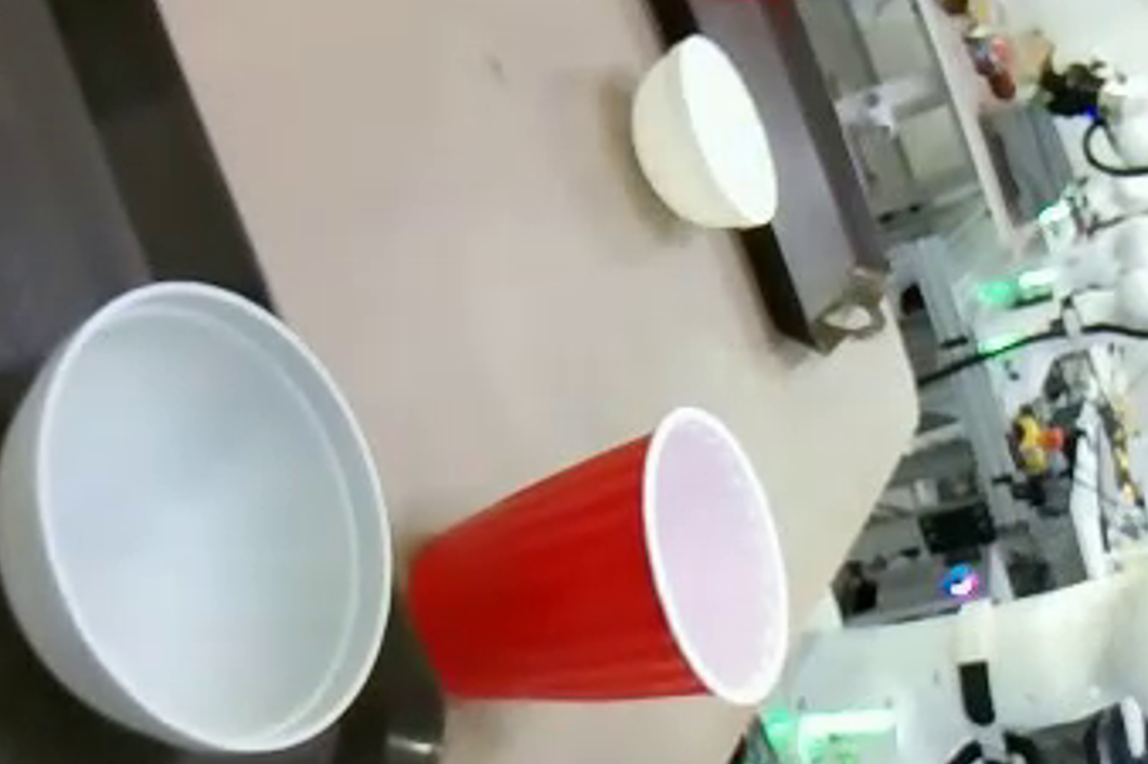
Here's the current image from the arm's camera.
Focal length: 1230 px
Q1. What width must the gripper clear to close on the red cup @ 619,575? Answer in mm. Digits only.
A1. 76

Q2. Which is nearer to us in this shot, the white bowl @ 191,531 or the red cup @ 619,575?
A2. white bowl

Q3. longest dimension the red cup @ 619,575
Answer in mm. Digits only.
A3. 127

